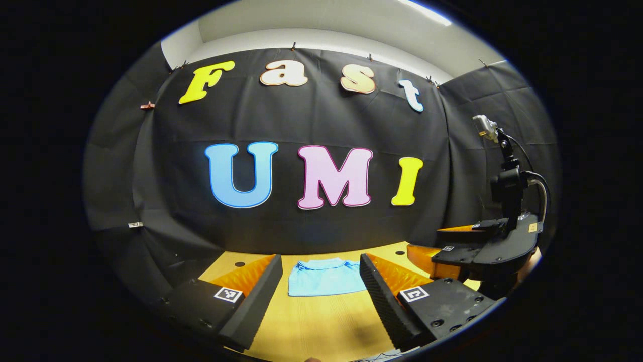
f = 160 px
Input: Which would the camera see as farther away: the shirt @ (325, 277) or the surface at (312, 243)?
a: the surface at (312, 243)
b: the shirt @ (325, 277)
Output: a
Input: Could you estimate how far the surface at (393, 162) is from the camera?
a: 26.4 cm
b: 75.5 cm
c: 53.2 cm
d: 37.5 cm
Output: b
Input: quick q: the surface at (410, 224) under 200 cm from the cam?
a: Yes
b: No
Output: a
